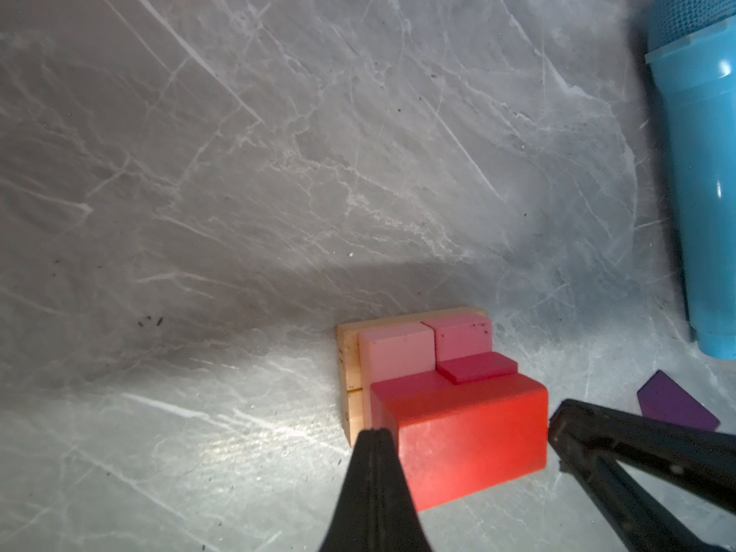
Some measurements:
the wood block tower located at (398, 355) depth estimate (mm): 125
greater camera distance (the point at (561, 133), the point at (321, 229)): point at (561, 133)
sensor-to-blue microphone-shaped tube located at (709, 192) distance (mm): 188
range to the point at (545, 283) (mm): 186
the point at (647, 278)/the point at (250, 183) closer to camera: point at (250, 183)
d(the blue microphone-shaped tube located at (709, 192), the wood block tower located at (398, 355)) (mm): 225
proximity winner the point at (632, 155) vs the point at (365, 113): point at (365, 113)
